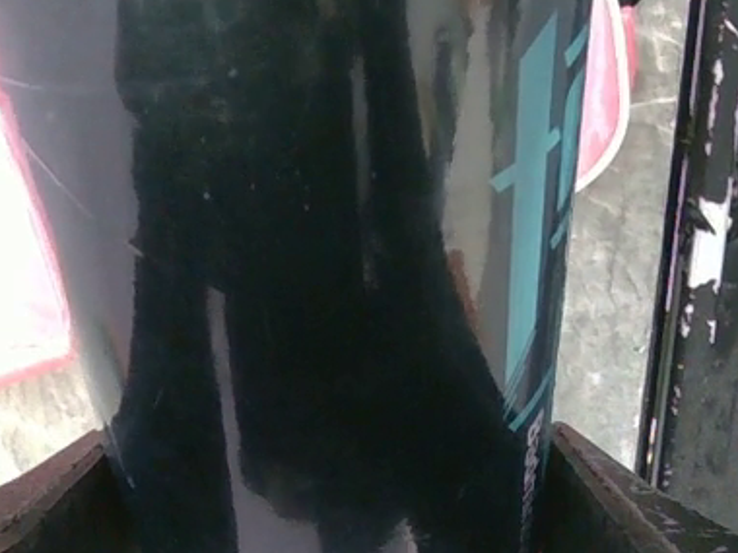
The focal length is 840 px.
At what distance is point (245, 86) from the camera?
0.234ft

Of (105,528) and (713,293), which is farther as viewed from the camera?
(713,293)

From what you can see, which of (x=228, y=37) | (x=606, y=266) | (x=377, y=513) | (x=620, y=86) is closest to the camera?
(x=228, y=37)

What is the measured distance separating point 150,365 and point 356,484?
2.7cm

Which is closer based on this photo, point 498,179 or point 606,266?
point 498,179

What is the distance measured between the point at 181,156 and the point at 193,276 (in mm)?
13

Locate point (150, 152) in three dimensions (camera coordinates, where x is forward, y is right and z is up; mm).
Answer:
(75, -19, 11)

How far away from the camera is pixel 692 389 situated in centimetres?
28.2

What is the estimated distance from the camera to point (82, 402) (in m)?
0.316

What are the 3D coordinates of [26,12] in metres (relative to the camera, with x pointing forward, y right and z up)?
(0.072, -0.028, 0.022)

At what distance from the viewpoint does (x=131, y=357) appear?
0.300 feet

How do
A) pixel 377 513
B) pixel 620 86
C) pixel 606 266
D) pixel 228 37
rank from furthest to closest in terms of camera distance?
pixel 606 266, pixel 620 86, pixel 377 513, pixel 228 37

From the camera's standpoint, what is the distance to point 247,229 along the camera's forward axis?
7.8 cm

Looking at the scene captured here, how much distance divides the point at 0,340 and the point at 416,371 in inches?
9.99

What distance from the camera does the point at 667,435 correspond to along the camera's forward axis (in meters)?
0.283

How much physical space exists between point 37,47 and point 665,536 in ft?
0.261

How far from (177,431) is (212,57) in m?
0.045

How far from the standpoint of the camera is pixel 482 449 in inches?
3.93

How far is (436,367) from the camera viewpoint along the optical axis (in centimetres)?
9.0

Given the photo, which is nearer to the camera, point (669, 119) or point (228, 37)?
point (228, 37)

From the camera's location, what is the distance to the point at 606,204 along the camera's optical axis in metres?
0.289

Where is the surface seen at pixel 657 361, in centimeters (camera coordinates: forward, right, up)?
(28.4, 9.9, -3.0)
